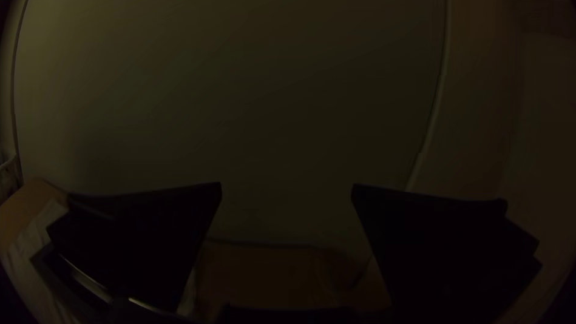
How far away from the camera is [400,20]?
40.0 cm

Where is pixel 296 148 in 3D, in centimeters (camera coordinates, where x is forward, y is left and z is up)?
(49.8, -2.0, 3.2)

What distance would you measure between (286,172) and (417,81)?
17.78 inches

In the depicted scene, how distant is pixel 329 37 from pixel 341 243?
0.620 metres

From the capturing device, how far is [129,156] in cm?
43.9

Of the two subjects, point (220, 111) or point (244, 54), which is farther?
point (220, 111)

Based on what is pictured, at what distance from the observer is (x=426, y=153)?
0.575 m

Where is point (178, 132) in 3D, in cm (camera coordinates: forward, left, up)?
(43.7, 25.5, 6.3)

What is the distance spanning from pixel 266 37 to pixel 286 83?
0.366 feet

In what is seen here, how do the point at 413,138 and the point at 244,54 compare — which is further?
the point at 413,138

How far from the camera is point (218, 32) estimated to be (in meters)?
0.362

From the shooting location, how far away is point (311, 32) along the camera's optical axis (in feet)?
1.282

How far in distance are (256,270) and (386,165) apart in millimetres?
462

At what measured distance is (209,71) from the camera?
1.293 ft

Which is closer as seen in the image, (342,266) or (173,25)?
(173,25)

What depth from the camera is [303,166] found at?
0.520 metres

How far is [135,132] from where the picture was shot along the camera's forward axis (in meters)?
0.417
